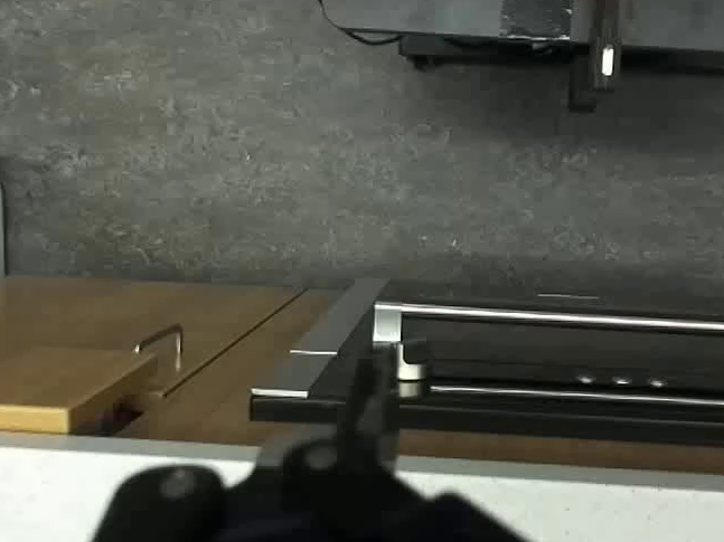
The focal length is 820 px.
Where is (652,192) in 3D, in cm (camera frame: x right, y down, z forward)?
(45.1, -12.2, 123.1)

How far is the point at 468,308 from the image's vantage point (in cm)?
75.2

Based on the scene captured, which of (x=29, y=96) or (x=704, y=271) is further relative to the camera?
(x=29, y=96)

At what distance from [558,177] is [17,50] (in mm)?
879

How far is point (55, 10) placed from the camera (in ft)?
4.445

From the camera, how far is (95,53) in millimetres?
1355

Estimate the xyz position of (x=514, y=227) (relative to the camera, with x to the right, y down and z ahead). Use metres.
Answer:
(0.240, -0.069, 1.275)

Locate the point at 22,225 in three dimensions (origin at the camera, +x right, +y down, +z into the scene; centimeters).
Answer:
(-54.8, -7.5, 141.6)

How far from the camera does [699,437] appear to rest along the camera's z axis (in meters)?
0.591

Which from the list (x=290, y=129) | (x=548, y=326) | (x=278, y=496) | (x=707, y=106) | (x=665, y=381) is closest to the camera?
(x=278, y=496)

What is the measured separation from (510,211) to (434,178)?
0.430ft

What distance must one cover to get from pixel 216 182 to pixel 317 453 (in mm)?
1266

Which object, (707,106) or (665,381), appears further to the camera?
(707,106)

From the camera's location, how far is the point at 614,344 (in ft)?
2.484

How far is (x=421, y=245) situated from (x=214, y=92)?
40.6 centimetres

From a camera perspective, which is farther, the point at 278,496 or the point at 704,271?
the point at 704,271

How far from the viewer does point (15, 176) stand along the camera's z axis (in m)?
1.406

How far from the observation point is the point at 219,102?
1.333 metres

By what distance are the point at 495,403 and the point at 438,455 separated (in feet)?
0.357

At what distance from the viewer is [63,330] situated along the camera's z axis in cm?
88.5

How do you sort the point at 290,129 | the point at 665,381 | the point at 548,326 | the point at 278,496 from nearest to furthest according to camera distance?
the point at 278,496 → the point at 665,381 → the point at 548,326 → the point at 290,129

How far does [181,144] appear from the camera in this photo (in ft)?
4.438

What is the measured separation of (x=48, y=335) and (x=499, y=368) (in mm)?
451
